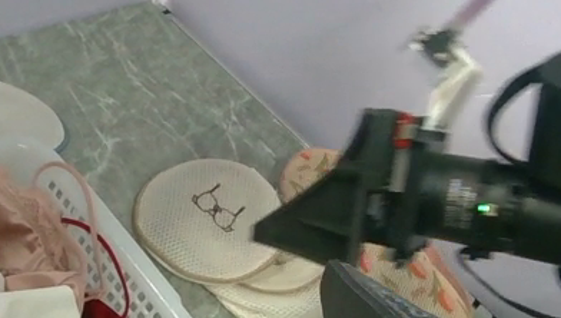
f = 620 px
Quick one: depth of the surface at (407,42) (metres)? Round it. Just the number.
0.80
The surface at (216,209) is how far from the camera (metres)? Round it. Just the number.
0.66
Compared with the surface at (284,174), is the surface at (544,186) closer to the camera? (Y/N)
Y
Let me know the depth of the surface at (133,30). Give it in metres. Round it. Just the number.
0.86
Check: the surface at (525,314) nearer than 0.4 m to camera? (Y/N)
N
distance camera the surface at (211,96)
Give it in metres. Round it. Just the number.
0.84
